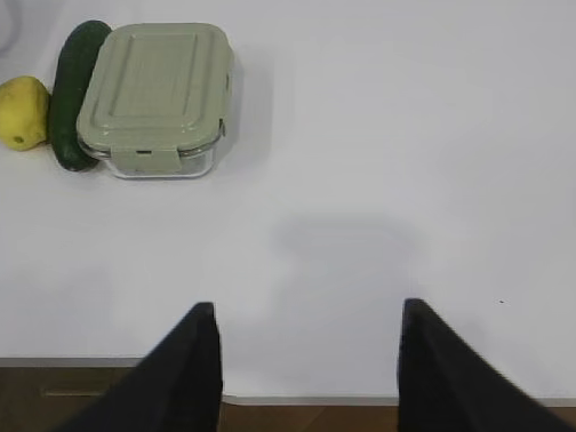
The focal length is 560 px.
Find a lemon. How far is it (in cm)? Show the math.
Position in the image: (18, 102)
Opposite edges: (17, 78), (17, 149)
Apparent size = 149 - 78 = 71 px
Physical size ≈ 5.6 cm
Distance = focal length · physical size / apparent size = 560 · 5.6 / 71 = 44.2 cm
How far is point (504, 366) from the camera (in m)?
0.343
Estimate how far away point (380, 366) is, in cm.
34.4
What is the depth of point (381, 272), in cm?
38.2
